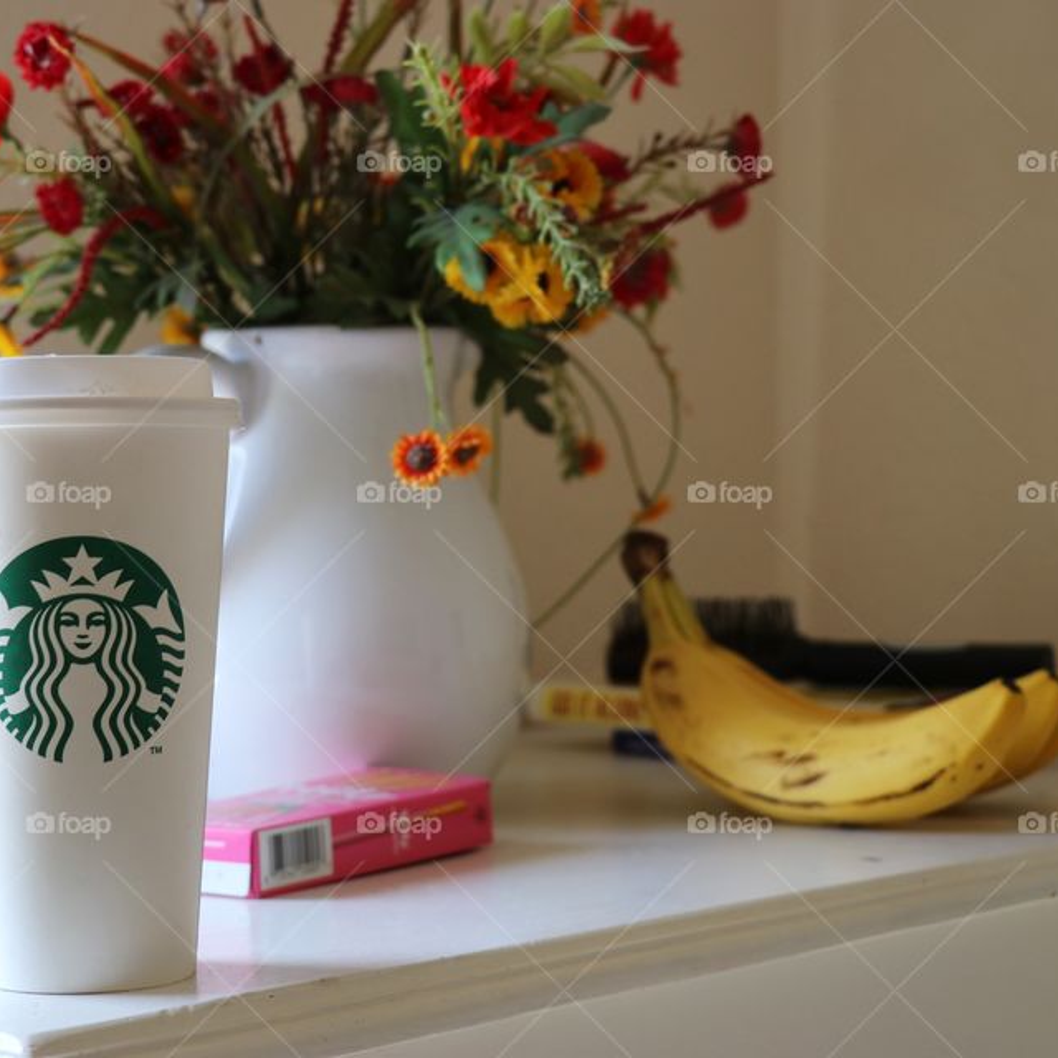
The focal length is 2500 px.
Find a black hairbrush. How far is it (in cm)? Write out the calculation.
Position in the image: (829, 657)
Edges: (617, 633), (1053, 667)
Apparent size = sqrt((1053 - 617)^2 + (667 - 633)^2) = 437 px
Actual size ≈ 21.2 cm
Distance = focal length * actual size / apparent size = 2500 * 21.2 / 437 = 121.3 cm
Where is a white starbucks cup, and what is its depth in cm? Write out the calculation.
Position in the image: (83, 653)
Edges: (78, 356), (88, 991)
Apparent size = sqrt((88 - 78)^2 + (991 - 356)^2) = 635 px
Actual size ≈ 17.5 cm
Distance = focal length * actual size / apparent size = 2500 * 17.5 / 635 = 68.9 cm
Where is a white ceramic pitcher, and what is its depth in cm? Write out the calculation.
Position in the image: (356, 571)
Edges: (323, 329), (382, 762)
Apparent size = sqrt((382 - 323)^2 + (762 - 329)^2) = 437 px
Actual size ≈ 16.3 cm
Distance = focal length * actual size / apparent size = 2500 * 16.3 / 437 = 93.2 cm
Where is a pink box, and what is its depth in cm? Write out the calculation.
Position in the image: (341, 830)
Edges: (202, 853), (490, 804)
Apparent size = sqrt((490 - 202)^2 + (853 - 804)^2) = 292 px
Actual size ≈ 9.7 cm
Distance = focal length * actual size / apparent size = 2500 * 9.7 / 292 = 83.0 cm
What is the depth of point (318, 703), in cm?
92.1
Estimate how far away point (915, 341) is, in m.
1.331
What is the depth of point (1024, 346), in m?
1.264
